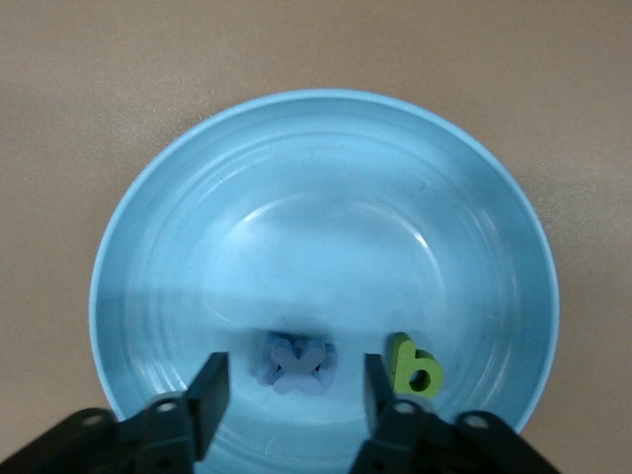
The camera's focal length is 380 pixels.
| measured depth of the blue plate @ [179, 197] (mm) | 162 |
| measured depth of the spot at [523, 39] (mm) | 166 |
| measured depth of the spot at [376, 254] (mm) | 178 |
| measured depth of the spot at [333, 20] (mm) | 163 |
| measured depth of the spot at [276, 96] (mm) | 142 |
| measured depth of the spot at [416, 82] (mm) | 168 |
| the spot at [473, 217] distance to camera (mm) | 167 |
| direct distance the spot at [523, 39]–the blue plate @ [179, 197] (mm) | 165 |
